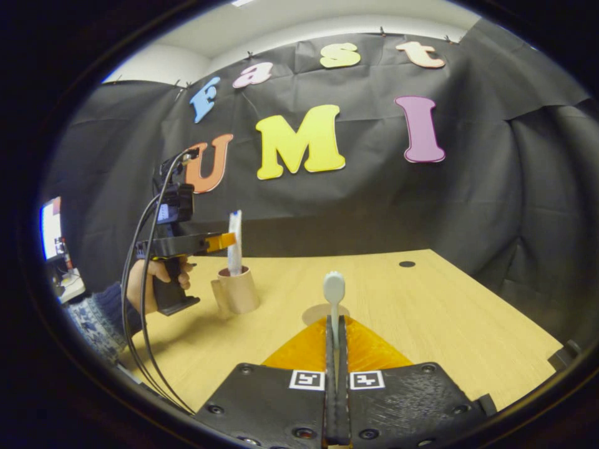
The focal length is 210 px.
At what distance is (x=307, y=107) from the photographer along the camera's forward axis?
0.710m

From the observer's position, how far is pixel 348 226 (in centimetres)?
70.6

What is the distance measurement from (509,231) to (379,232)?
0.558 m

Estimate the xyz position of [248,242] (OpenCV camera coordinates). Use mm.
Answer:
(-221, 86, 839)

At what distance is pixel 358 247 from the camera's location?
707mm

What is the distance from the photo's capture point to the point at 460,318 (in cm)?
20.8

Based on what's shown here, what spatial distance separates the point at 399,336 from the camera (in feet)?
0.716

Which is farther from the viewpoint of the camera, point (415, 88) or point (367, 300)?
point (415, 88)

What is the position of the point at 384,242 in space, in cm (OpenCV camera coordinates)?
(30.3, 7.5, 67.3)

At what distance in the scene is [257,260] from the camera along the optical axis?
0.773 m

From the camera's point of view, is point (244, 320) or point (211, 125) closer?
point (244, 320)

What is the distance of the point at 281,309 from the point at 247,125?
0.861 metres

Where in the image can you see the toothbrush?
(333, 293)

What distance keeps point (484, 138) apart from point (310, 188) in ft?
2.426

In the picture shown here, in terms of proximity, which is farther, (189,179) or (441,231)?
(189,179)

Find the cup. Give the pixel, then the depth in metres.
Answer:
[238,293], 0.334 metres

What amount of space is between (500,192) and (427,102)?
1.587 feet

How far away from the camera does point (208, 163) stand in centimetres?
88.6

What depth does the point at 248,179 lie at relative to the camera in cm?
80.9
